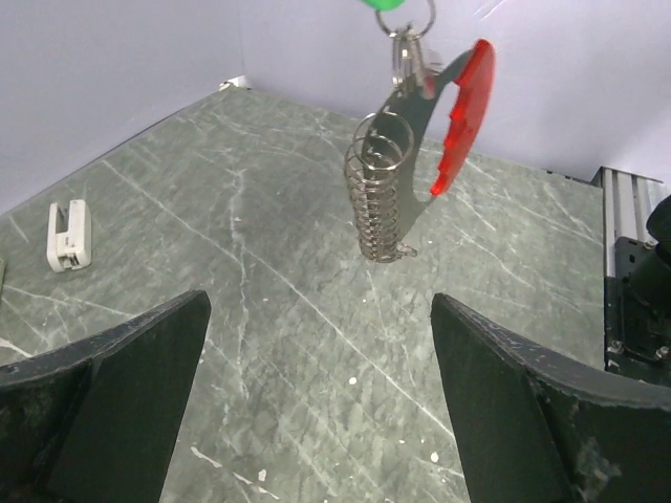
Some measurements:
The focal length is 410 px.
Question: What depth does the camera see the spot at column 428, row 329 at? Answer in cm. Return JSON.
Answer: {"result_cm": 43.1}

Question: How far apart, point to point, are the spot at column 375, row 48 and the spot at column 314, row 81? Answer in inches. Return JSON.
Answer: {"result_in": 5.8}

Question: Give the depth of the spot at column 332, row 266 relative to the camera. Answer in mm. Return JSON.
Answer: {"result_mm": 486}

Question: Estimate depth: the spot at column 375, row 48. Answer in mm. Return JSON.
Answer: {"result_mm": 715}

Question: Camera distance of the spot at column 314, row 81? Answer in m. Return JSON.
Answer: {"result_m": 0.806}

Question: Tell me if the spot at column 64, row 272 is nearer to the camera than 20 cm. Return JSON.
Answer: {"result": false}

